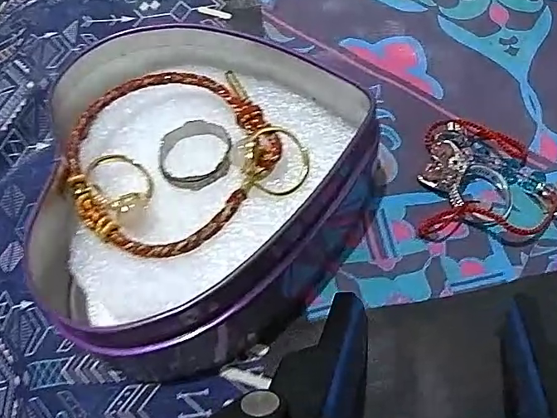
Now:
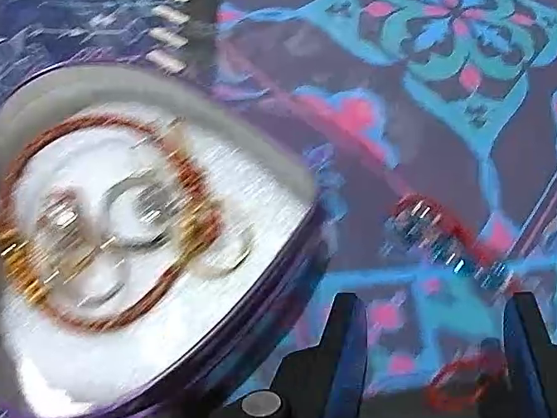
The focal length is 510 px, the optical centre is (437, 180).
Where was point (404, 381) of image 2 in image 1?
[476, 283]
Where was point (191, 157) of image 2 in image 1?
[249, 98]
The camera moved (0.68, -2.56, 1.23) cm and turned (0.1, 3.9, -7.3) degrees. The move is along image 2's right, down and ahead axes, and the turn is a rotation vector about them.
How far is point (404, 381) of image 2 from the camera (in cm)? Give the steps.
Match in image 1: (476, 283)
Lens distortion: too large to triangulate
Depth ≈ 13.3 cm
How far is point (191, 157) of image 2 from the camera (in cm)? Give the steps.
Match in image 1: (249, 98)
Lens distortion: too large to triangulate
Depth ≈ 12.7 cm
